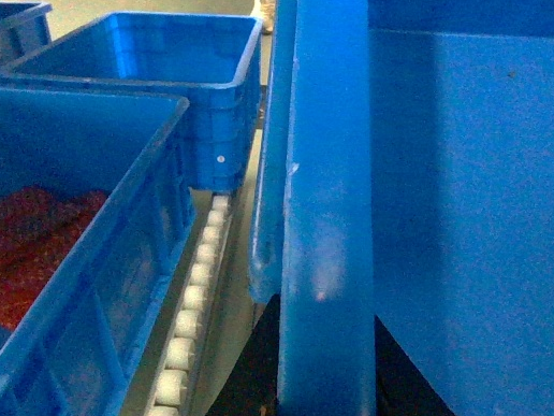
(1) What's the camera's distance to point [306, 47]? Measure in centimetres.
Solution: It's about 9.3 cm away.
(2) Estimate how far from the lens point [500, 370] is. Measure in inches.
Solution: 8.6 in or so.
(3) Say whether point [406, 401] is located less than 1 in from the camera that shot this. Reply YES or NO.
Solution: NO
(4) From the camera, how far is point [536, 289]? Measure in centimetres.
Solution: The depth is 23.7 cm.
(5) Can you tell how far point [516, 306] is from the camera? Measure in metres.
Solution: Its depth is about 0.233 m.
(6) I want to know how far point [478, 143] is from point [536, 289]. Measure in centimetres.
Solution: They're about 9.3 cm apart.
